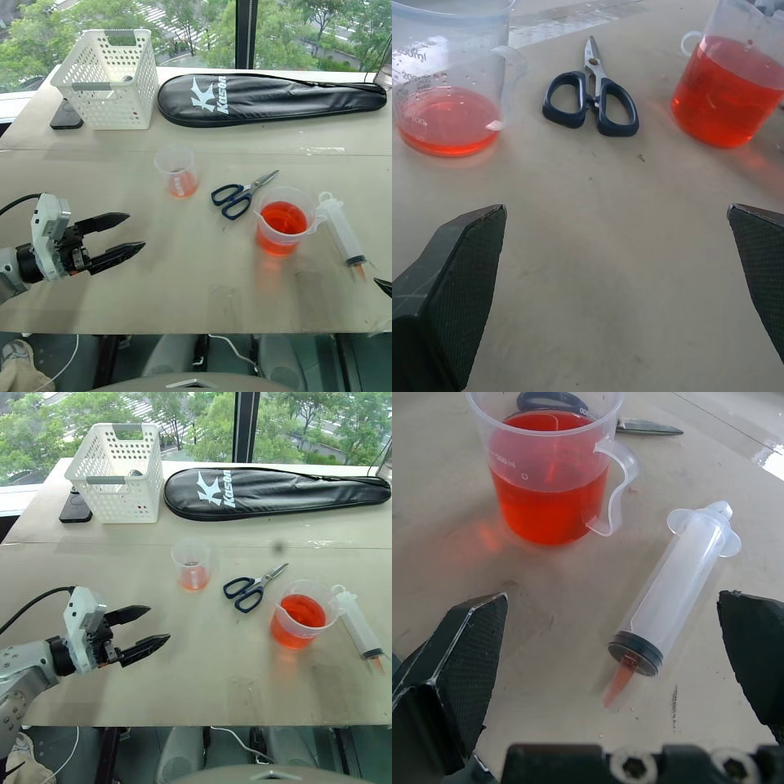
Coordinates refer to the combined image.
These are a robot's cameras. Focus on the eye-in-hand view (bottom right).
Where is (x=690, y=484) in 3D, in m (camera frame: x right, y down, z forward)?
(0.085, -0.086, 0.268)

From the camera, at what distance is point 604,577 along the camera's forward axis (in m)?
0.221

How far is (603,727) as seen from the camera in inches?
7.05

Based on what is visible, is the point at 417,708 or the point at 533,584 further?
the point at 533,584

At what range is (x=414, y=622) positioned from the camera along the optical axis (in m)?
0.205

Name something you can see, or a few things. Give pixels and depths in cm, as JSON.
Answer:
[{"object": "syringe", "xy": [677, 584], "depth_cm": 21.2}]

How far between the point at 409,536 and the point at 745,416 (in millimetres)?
333

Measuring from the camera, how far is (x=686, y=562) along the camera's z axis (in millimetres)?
221

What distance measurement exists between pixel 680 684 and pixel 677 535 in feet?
0.348

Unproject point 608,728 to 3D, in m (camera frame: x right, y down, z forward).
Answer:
(0.012, 0.078, 0.179)

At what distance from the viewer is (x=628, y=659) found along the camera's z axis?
191 mm

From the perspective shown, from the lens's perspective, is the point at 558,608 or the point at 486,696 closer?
the point at 486,696

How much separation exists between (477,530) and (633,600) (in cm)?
12.7

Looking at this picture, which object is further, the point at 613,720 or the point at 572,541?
the point at 572,541

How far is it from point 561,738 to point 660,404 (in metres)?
0.316

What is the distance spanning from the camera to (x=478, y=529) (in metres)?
0.240

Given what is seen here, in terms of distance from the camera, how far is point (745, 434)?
0.309 metres

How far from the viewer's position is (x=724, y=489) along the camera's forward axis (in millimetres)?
267
